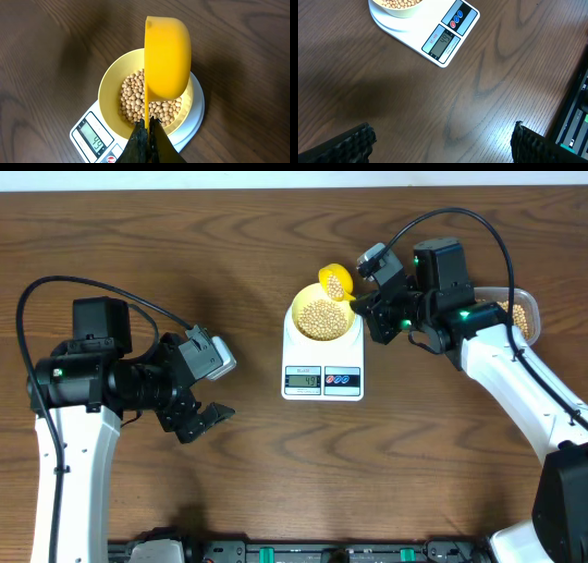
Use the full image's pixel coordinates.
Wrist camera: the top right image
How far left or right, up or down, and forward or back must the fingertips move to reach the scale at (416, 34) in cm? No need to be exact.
left by 5 cm; up by 3 cm; forward by 24 cm

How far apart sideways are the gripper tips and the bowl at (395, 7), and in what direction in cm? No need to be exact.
left by 8 cm

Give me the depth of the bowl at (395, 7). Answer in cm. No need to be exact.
25 cm

